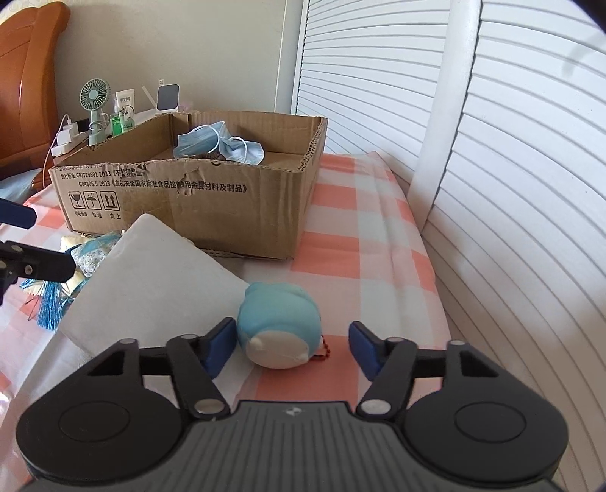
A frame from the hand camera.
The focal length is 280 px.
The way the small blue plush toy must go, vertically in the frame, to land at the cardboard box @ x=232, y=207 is up.
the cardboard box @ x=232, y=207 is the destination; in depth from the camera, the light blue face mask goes closer
